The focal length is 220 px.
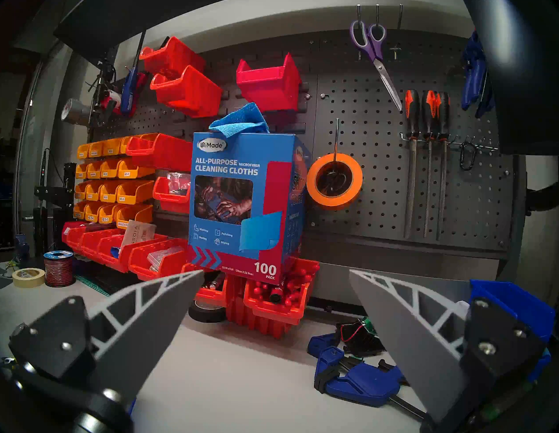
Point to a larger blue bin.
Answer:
(511, 303)

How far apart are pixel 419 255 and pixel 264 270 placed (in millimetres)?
360

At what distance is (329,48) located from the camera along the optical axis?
0.471 m

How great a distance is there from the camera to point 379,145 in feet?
1.483

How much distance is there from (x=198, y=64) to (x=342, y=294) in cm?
70.8

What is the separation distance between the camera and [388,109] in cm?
44.2

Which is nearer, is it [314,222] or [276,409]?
[276,409]

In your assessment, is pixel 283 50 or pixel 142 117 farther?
pixel 142 117

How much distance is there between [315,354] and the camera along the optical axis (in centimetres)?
38.2

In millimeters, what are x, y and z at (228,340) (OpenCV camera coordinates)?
(-101, 249, 410)

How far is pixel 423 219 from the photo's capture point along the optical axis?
0.427 meters

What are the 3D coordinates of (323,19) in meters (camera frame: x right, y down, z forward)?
(0.139, -0.612, 0.573)

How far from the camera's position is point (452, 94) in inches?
15.52

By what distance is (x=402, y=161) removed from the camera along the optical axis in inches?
17.25

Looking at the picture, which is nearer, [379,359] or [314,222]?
[379,359]

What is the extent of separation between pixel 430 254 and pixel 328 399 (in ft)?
1.206

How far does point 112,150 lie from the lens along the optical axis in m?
0.611

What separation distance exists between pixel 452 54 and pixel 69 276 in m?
1.160
